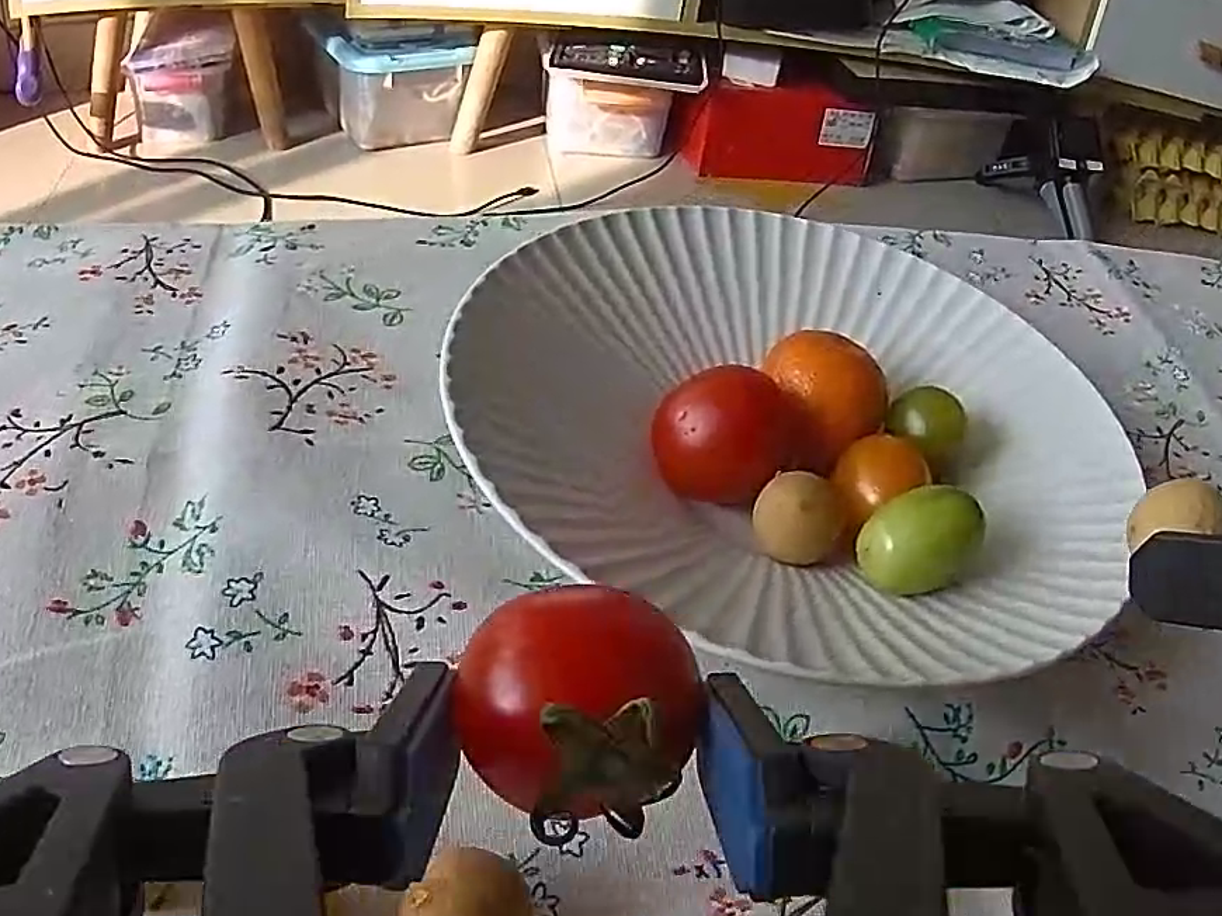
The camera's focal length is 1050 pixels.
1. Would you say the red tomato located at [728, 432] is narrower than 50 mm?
yes
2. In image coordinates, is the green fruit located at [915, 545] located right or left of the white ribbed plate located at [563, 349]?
right
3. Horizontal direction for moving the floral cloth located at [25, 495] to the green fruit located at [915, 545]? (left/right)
right
